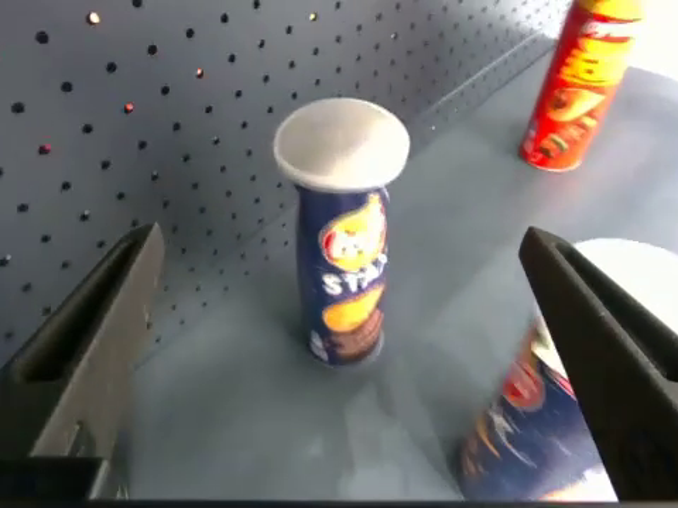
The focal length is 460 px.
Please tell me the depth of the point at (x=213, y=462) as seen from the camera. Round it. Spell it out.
thirteen inches
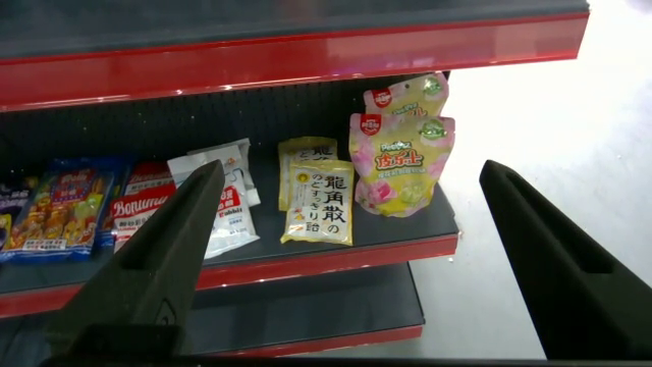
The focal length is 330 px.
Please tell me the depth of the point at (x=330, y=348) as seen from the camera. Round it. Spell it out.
thirty-seven inches
